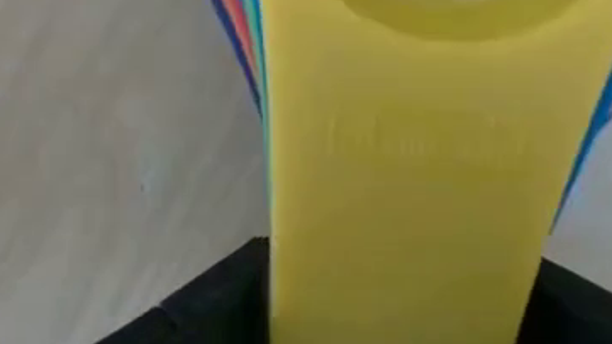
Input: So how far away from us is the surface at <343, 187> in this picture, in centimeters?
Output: 6.8
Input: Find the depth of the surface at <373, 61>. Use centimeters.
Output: 6.1
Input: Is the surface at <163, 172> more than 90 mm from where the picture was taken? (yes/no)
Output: Yes
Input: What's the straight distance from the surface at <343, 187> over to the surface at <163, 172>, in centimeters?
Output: 8.8
